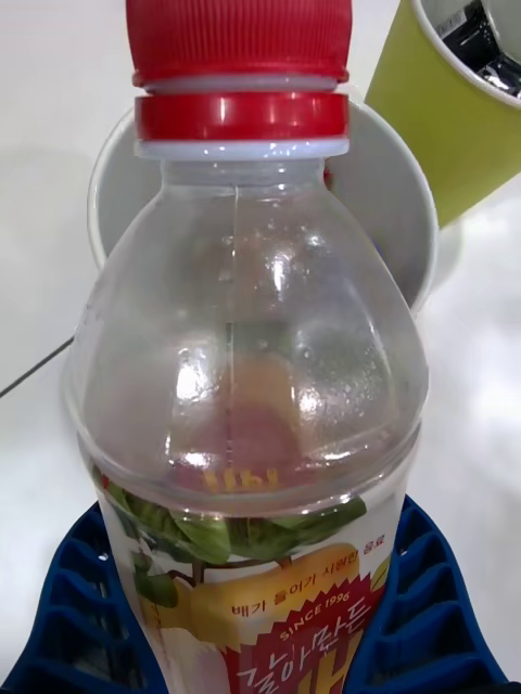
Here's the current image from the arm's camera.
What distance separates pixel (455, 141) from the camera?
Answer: 13.9 in
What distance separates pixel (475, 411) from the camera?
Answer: 18.9 in
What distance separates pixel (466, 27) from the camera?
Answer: 14.4 in
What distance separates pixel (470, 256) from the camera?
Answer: 21.0 in
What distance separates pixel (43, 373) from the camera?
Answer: 16.6 in
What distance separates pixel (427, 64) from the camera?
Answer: 12.6 in
